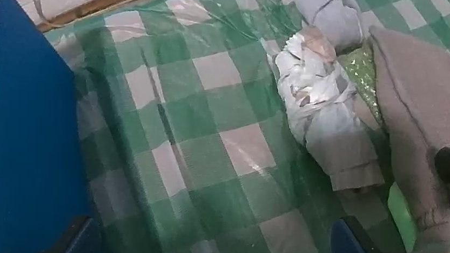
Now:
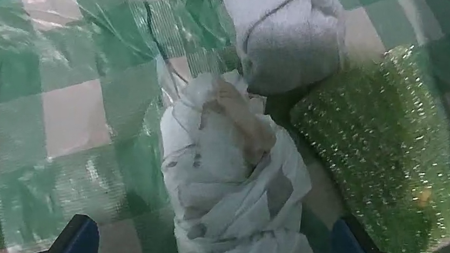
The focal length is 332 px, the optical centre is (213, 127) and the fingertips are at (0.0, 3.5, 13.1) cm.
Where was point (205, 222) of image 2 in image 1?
[309, 92]
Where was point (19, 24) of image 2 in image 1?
[169, 21]
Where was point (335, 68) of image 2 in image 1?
[359, 38]
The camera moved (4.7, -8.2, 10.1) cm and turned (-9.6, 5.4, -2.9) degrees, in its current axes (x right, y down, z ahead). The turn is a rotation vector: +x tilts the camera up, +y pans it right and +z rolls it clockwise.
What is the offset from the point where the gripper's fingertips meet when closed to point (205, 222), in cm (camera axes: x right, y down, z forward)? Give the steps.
Same point in image 1: (309, 92)
Lens distortion: small
With the camera's turn undone = (309, 92) rotated by (9.6, -5.4, 2.9) degrees = (281, 40)
Shift in y = 40 - 222 = -182 px
Pixels from centre = 40 - 127 = -87 px
Depth = (focal length * move down - pixels from centre * move ahead) / shift = (332 * (-8.2) - (-87) * 10.1) / (-182) = (-2722.4 - (-878.7)) / (-182) = -1843.7 / (-182) = 10.1 cm
Right of the camera = (x - centre x) * depth / focal length = (205 - 213) * 10.1 / 332 = -0.2 cm
Down from the camera = (y - centre y) * depth / focal length = (222 - 127) * 10.1 / 332 = 2.9 cm
Offset = (right, down, depth) - fingertips = (-0.2, 2.9, 10.1) - (0.0, 3.5, 13.1) = (-0.2, -0.6, -3.0) cm
Would closing now pinch that exact spot? maybe
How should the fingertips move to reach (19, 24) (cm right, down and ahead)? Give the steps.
Same point in image 1: (169, 21)
Lens distortion: too large to triangulate
Depth by eye: about 14.8 cm
Right of the camera: about -10.2 cm
Down from the camera: about -5.4 cm
Offset = (right, down, depth) - fingertips = (-10.2, -5.4, 14.8) - (0.0, 3.5, 13.1) = (-10.2, -8.9, 1.7) cm
Would closing now pinch that exact spot? no
